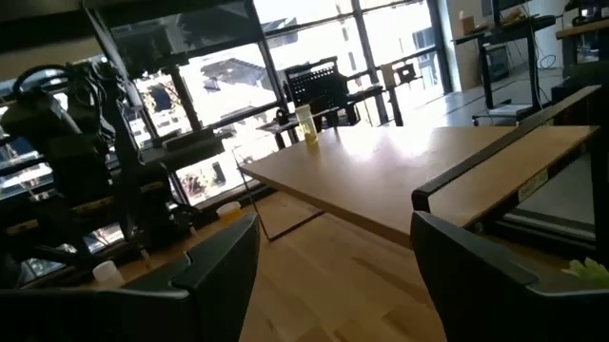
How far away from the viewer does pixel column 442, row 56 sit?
4.967 m
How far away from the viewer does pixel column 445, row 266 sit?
0.084 m
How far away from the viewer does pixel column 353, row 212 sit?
0.237 m
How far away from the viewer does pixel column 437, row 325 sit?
0.293 m
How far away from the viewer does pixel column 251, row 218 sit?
0.098 m
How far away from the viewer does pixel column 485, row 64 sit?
3.308 m
